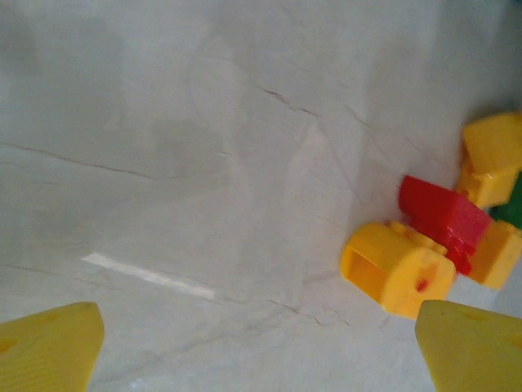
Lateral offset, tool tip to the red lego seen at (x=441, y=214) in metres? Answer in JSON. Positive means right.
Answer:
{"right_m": 0.09}
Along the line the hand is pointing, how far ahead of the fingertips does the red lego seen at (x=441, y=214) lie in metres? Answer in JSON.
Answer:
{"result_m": 0.07}
